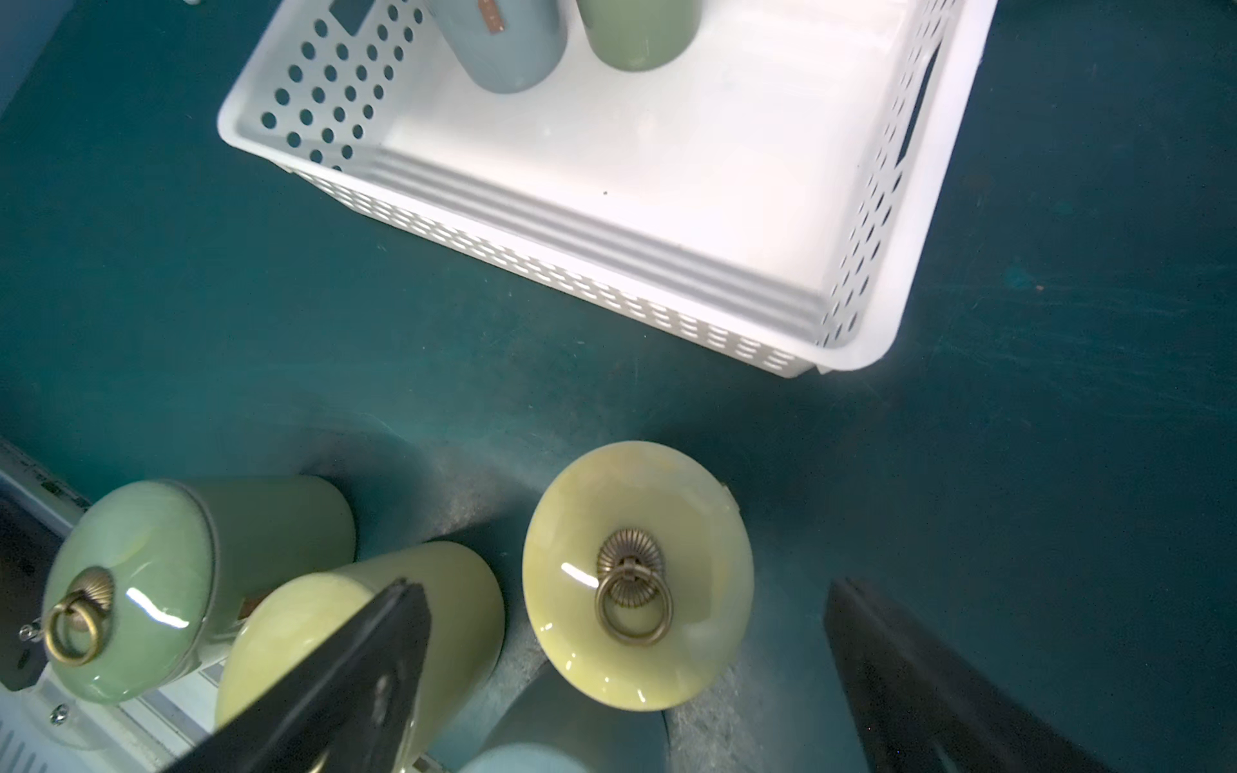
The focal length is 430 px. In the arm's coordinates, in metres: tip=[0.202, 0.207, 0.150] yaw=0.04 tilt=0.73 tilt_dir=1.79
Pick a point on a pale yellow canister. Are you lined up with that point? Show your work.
Pale yellow canister: at (634, 575)
Spot straight below the gripper: (642, 577)
Gap right in the image ≈ -0.002 m
Gap up in the image ≈ 0.000 m
Image right, in the arm's axes = (cos(yaw), sin(yaw)) = (cos(0.04), sin(0.04)) = (0.999, 0.040)
Image up, in the arm's axes = (-sin(yaw), cos(yaw)) = (-0.040, 0.999)
Move = gap right * image right + gap up * image up = -0.002 * (0.999, 0.040) + 0.000 * (-0.040, 0.999) = (-0.002, 0.000) m
New position = tip + move = (0.202, 0.207) + (-0.002, 0.000) = (0.200, 0.207) m
Distance to move = sqrt((-0.002)^2 + 0.000^2) = 0.002 m
Lined up (within 0.02 m)? 0.002 < 0.02, so yes
